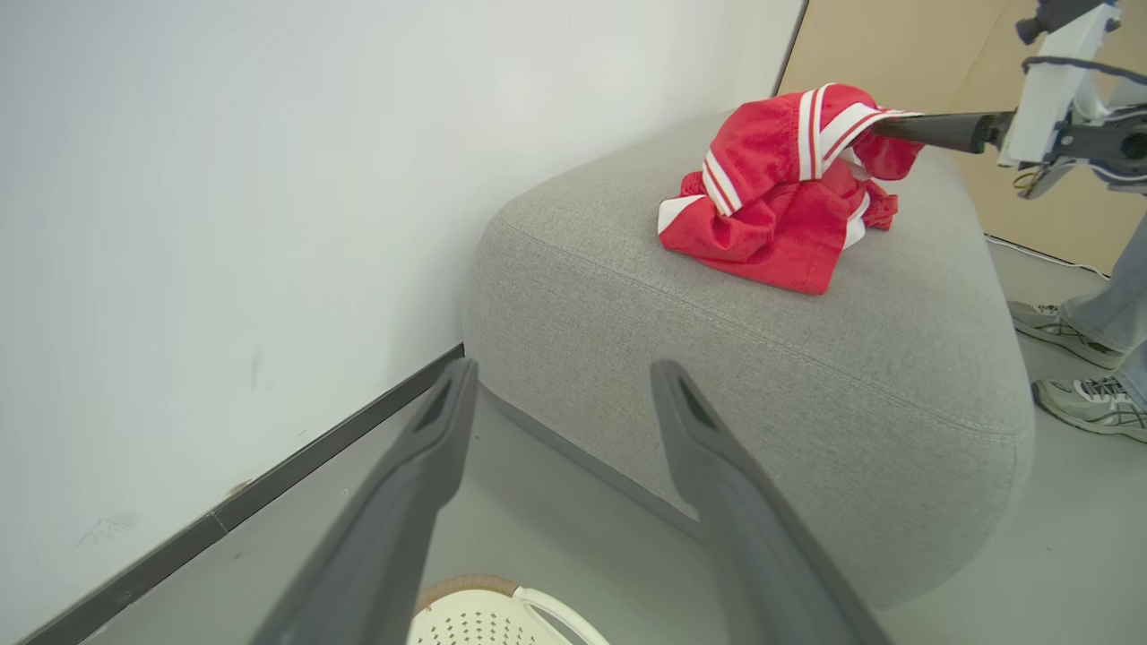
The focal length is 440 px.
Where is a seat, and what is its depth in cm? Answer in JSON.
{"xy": [717, 357], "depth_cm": 35.9}
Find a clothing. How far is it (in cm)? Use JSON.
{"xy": [770, 207], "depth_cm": 34.8}
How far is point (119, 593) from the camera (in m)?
0.398
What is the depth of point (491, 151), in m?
0.570
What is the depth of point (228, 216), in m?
0.350
